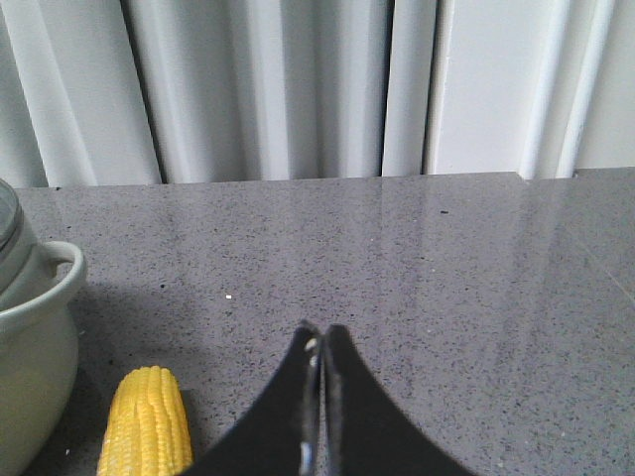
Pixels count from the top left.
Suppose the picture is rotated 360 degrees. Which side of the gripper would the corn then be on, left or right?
left
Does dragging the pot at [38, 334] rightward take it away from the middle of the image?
no
